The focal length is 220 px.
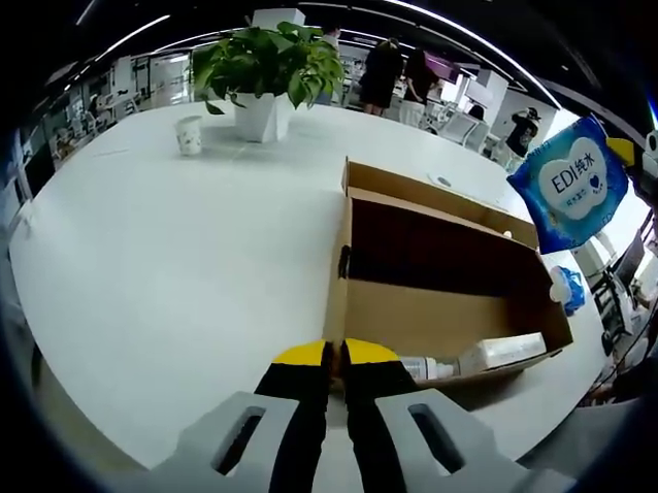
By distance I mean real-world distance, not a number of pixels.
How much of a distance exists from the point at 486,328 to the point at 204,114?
1.026 meters

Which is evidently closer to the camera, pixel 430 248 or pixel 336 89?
pixel 430 248

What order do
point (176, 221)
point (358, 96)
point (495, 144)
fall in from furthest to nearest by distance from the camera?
point (495, 144) → point (358, 96) → point (176, 221)

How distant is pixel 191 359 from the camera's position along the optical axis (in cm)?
15.4

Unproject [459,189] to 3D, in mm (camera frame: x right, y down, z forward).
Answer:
(343, -150, 484)

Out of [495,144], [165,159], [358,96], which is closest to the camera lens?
[165,159]

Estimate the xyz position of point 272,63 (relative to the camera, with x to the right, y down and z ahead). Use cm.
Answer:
(-11.2, -35.1, 29.7)

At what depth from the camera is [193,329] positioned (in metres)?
0.174

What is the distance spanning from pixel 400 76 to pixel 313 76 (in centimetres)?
260.8

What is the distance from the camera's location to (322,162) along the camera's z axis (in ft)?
1.418

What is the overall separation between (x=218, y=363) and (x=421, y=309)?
0.214 metres

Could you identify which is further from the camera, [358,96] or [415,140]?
[358,96]

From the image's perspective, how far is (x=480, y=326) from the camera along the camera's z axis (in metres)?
0.208

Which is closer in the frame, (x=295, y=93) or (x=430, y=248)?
(x=430, y=248)

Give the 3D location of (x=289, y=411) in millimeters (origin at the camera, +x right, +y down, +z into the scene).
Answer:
(-13, 53, 55)

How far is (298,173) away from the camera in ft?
1.268

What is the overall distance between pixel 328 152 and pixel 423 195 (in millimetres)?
252

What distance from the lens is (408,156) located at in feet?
1.851

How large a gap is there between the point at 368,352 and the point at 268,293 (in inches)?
5.92

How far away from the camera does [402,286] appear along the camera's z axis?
9.21 inches

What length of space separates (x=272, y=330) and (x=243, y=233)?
0.136 metres

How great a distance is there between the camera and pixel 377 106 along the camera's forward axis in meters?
2.365

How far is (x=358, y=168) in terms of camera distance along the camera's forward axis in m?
0.327
